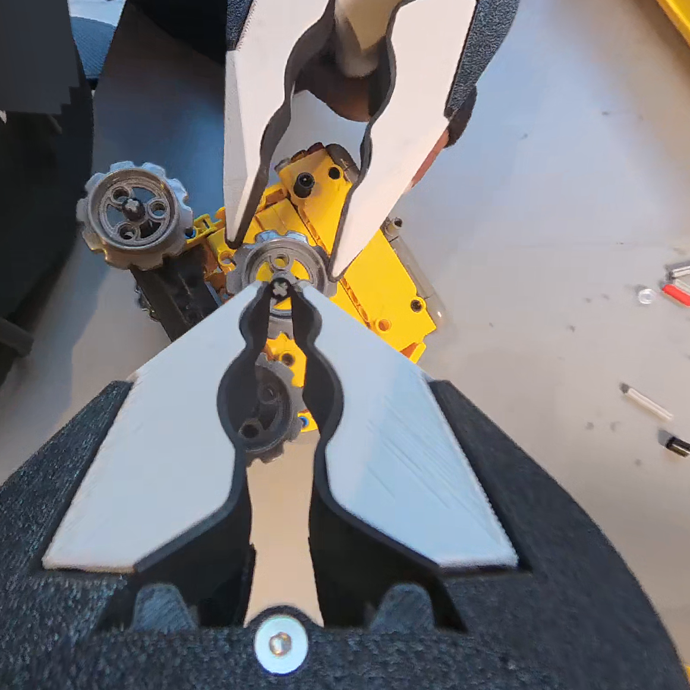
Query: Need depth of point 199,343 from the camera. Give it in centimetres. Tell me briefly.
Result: Along the camera's viewing axis, point 199,343 is 10.3 cm out.
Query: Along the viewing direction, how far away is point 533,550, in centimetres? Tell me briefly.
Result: Relative to the camera, point 533,550 sits at a depth of 7.0 cm.
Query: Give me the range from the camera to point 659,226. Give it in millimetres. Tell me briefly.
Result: The depth of point 659,226 is 303 mm.
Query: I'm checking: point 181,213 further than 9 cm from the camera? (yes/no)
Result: Yes
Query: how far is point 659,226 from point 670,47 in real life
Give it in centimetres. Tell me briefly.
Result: Going straight from point 670,47 to point 659,226 covers 12.8 cm.
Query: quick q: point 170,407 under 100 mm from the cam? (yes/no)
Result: Yes
